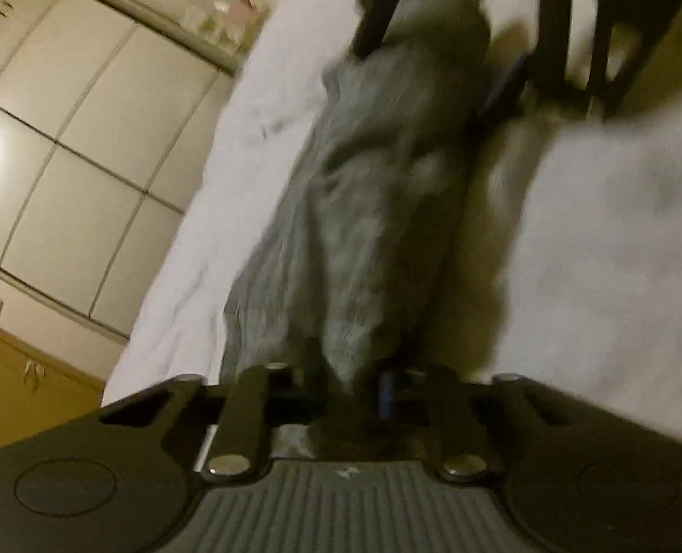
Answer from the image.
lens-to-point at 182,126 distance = 6.8 ft
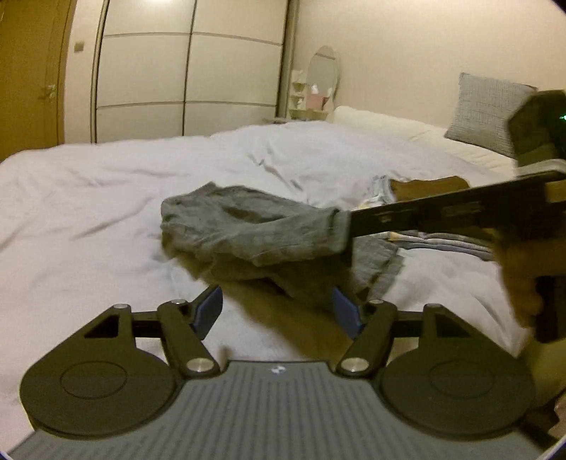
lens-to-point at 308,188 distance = 1.9 ft
